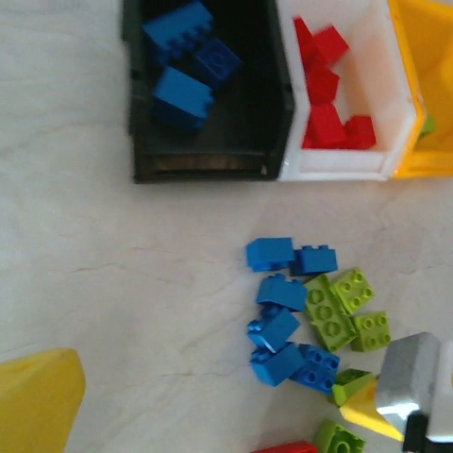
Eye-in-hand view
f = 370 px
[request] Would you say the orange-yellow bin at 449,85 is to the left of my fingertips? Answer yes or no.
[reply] No.
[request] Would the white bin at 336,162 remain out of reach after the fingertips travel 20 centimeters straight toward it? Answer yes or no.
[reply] Yes.
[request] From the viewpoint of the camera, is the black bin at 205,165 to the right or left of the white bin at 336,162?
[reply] Left.
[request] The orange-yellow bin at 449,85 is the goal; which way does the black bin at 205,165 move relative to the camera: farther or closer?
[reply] Farther.
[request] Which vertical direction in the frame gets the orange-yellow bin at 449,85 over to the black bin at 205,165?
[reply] Down.
